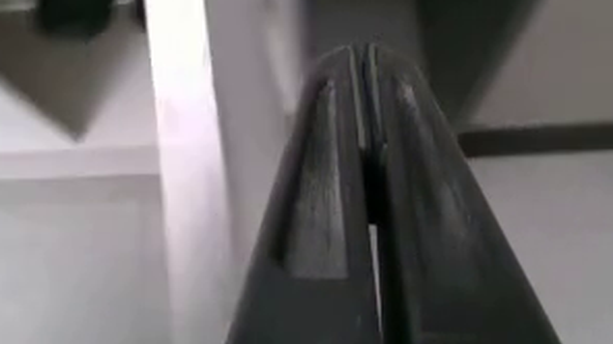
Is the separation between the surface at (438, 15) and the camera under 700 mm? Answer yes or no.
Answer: No
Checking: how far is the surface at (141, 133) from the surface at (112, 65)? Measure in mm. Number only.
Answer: 109
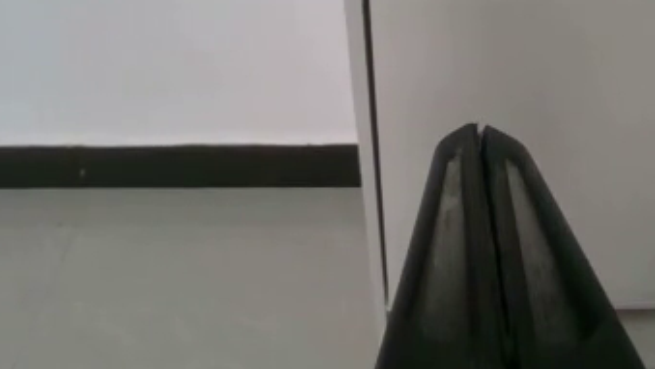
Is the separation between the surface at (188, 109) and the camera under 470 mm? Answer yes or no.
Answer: No
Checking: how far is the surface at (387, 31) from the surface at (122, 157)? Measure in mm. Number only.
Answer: 544
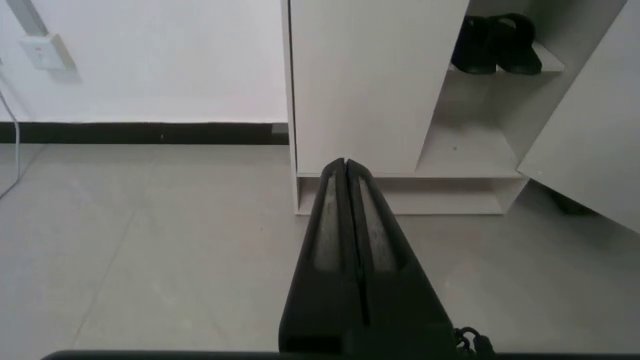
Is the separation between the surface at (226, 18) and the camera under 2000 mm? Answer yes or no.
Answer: Yes
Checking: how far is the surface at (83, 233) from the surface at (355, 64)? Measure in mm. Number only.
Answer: 679
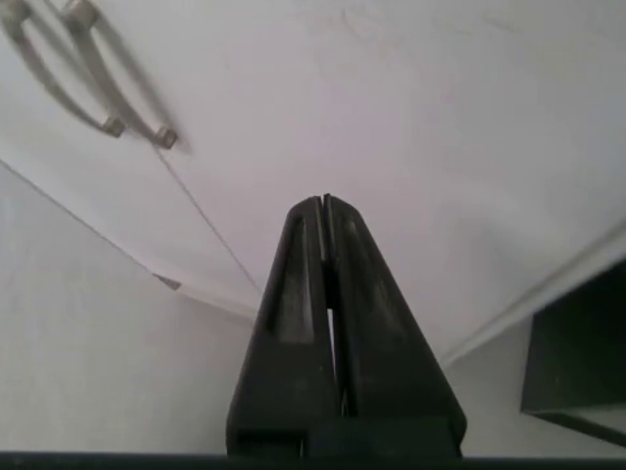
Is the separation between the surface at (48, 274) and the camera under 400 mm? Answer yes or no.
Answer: No
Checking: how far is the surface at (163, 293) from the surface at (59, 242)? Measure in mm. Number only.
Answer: 316
